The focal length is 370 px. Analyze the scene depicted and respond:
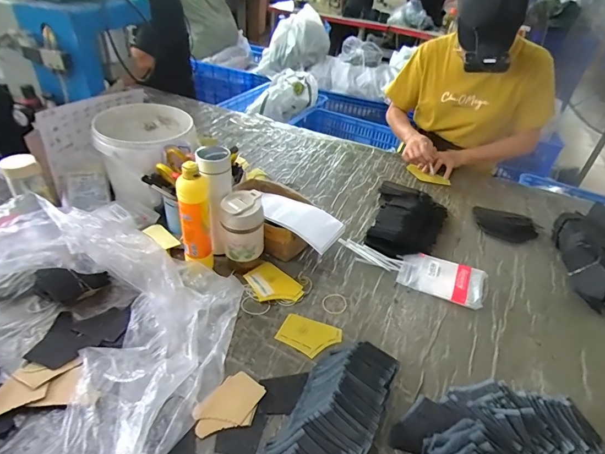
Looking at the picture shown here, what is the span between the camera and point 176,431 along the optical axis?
0.510 m

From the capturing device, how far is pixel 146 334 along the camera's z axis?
58.1cm

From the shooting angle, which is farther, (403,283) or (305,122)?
(305,122)

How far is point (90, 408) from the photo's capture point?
1.648 feet

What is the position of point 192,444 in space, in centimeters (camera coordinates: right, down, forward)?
(-14.5, 28.9, 50.8)

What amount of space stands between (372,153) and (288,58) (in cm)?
145.6

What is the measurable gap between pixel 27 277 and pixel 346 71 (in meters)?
2.155

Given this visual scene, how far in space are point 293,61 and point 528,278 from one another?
6.632 feet

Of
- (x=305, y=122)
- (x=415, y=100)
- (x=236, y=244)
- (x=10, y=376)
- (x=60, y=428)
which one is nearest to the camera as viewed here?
(x=60, y=428)

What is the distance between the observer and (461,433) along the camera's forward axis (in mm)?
492

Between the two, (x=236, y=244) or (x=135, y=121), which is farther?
(x=135, y=121)

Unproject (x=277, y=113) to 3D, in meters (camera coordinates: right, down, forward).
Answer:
(-0.126, -0.574, 1.879)

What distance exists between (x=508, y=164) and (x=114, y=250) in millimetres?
2194

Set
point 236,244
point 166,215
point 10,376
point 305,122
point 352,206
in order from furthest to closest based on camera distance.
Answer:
1. point 305,122
2. point 352,206
3. point 166,215
4. point 236,244
5. point 10,376

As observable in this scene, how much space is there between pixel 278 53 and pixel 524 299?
85.70 inches

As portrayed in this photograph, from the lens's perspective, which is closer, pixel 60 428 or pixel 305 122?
pixel 60 428

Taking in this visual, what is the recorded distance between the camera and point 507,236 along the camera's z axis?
914mm

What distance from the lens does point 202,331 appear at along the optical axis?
1.917ft

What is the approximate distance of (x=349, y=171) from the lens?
1.134m

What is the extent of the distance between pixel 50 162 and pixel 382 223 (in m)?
0.740

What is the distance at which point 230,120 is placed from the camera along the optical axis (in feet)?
4.298

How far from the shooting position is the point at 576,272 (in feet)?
2.517

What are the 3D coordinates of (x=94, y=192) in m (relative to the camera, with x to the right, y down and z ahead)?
(-0.461, -0.076, 0.846)
